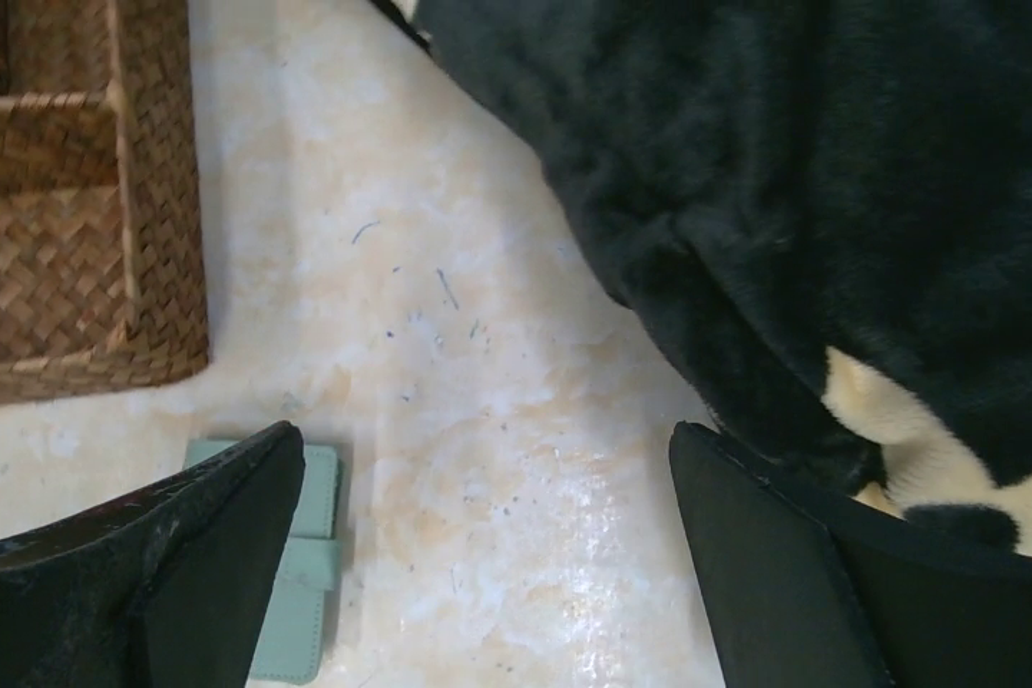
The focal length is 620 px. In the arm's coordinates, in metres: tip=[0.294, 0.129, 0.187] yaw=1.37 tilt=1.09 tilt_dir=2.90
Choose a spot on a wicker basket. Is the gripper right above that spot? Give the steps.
Wicker basket: pixel (52, 285)
Spot straight below the gripper: (469, 463)
Error right in the picture ≈ -0.213 m
Error up in the picture ≈ 0.086 m
Picture right, in the arm's axes = (cos(yaw), sin(yaw)) = (cos(1.37), sin(1.37)) = (0.199, 0.980)
Picture up, in the arm's axes = (-sin(yaw), cos(yaw)) = (-0.980, 0.199)
Move = error right × picture right + error up × picture up = -0.213 × (0.199, 0.980) + 0.086 × (-0.980, 0.199) = (-0.127, -0.192) m
Goal = tip + move = (0.294, 0.129) + (-0.127, -0.192) = (0.167, -0.063) m
Length of the move = √((-0.127)² + (-0.192)²) = 0.230 m
Lined up (within 0.02 m)? 0.230 ≥ 0.02, so no
